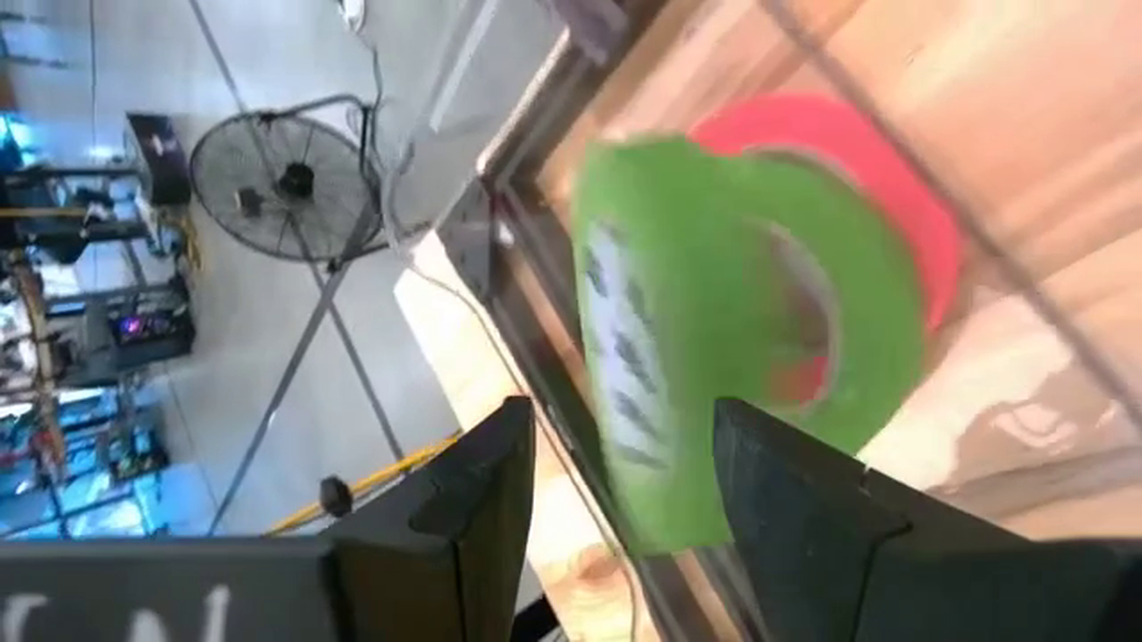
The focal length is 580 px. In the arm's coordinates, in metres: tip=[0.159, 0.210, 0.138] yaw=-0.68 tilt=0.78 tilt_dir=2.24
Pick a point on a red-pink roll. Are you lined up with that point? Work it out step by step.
Red-pink roll: at (875, 170)
Spot straight below the gripper: (837, 338)
Offset right in the image ≈ -0.002 m
Offset up in the image ≈ 0.054 m
Image right, in the arm's axes = (cos(yaw), sin(yaw)) = (cos(-0.68), sin(-0.68)) = (0.778, -0.629)
Image up, in the arm's axes = (-sin(yaw), cos(yaw)) = (0.629, 0.778)
Move = offset right · image right + offset up · image up = -0.002 · (0.778, -0.629) + 0.054 · (0.629, 0.778) = (0.032, 0.043) m
Goal = tip + move = (0.159, 0.210) + (0.032, 0.043) = (0.191, 0.253) m
Distance to move = √(0.032² + 0.043²) = 0.054 m
Lined up (within 0.02 m)? 0.054 ≥ 0.02, so no
